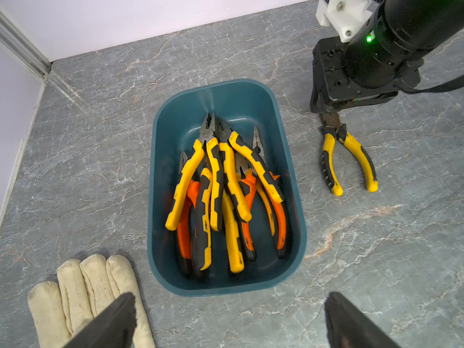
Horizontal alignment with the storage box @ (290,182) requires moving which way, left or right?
Right.
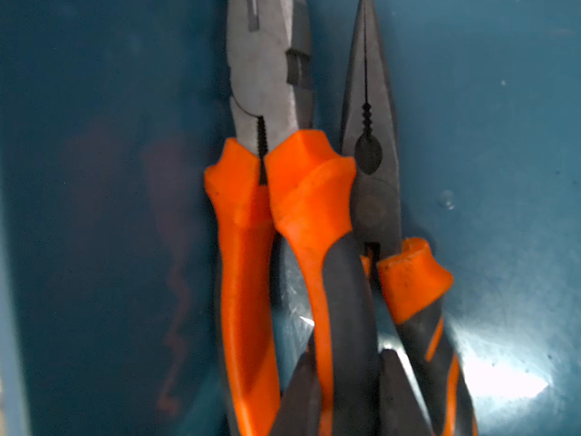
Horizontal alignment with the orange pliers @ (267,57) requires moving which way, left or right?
Left.
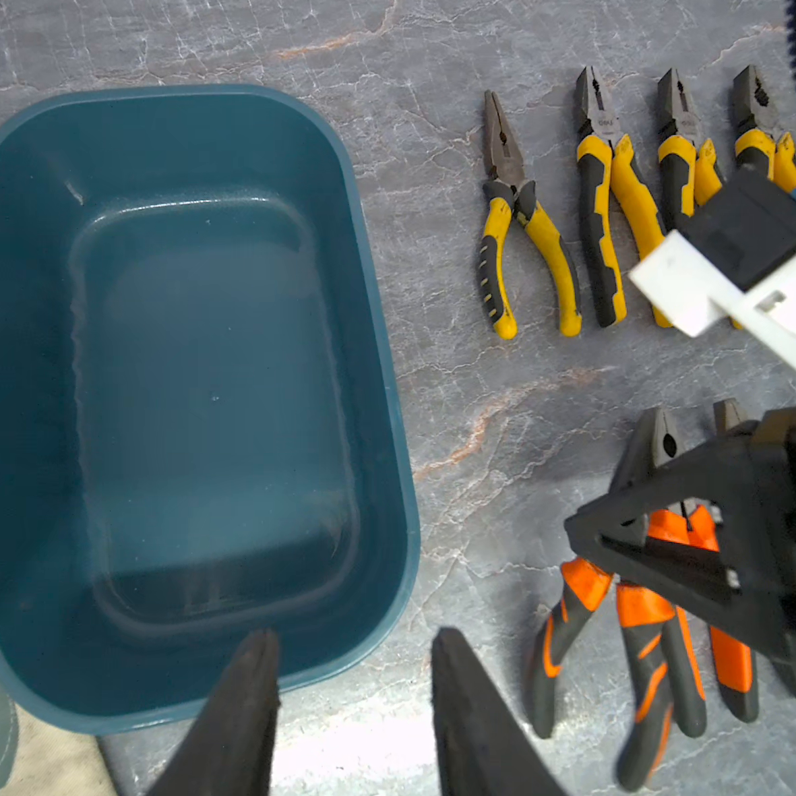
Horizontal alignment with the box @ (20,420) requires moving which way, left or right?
Left.
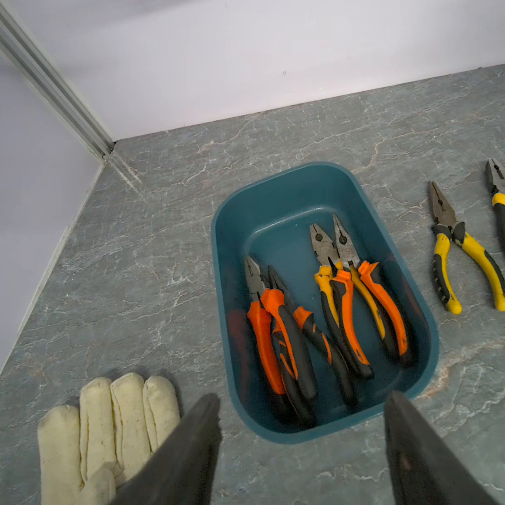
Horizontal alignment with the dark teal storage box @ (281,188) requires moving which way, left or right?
Left.
